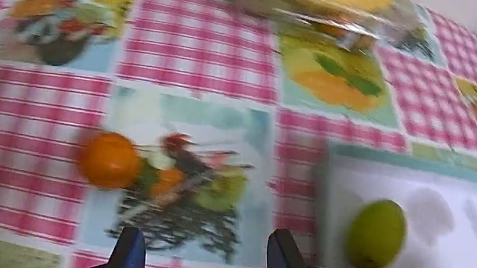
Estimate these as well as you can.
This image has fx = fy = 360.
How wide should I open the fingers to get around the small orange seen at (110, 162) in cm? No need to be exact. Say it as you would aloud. four centimetres
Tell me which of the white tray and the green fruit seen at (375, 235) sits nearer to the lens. the green fruit
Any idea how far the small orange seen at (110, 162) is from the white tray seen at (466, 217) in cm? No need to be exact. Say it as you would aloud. thirty centimetres
